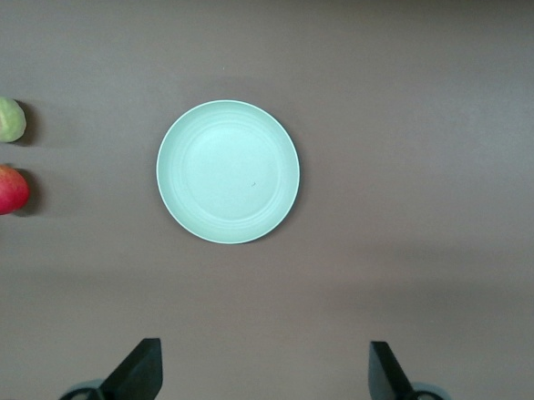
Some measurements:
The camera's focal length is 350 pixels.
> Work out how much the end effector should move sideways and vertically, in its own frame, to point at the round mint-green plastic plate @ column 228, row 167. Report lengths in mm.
left 89, up 96
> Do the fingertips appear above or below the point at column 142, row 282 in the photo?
below
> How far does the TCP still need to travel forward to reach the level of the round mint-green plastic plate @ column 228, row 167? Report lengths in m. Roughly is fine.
0.42
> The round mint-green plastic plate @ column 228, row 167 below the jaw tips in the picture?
no
